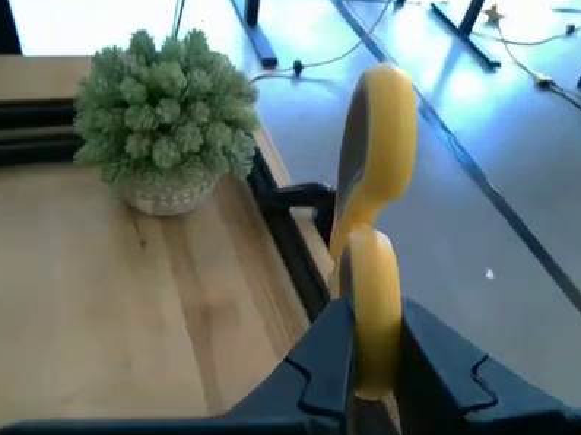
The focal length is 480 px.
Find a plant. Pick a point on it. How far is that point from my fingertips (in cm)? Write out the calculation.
Where the fingertips would meet: pixel (374, 319), depth ≈ 10.9 cm
Plant: pixel (164, 104), depth ≈ 34.2 cm
Ahead = object depth - fingertip depth = 34.2 - 10.9 = 23.3 cm
Right of the fingertips ≈ -12.9 cm
Down from the fingertips ≈ -11.6 cm
Straight-line distance = sqrt(ahead^2 + right^2 + down^2) = sqrt(23.3^2 + (-12.9)^2 + (-11.6)^2) = 29.0 cm
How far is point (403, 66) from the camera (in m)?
2.552
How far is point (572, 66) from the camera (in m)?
3.038
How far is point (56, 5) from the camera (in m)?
2.224
